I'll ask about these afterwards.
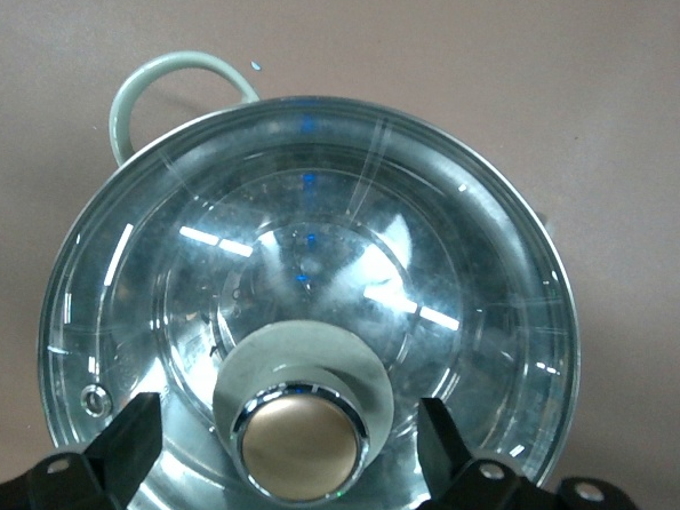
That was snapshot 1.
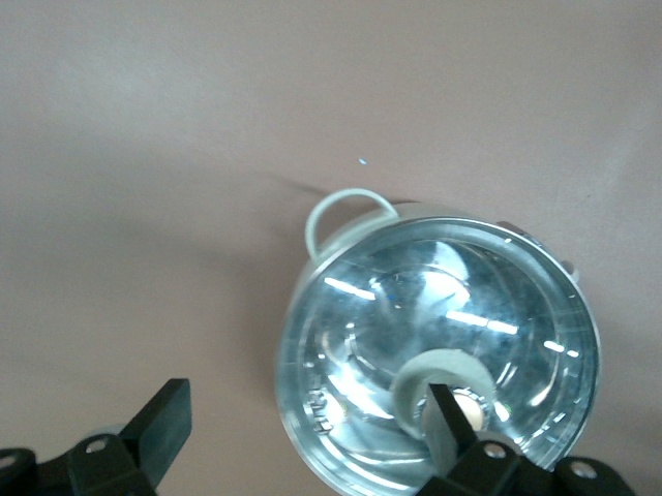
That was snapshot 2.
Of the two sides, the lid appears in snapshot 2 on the right.
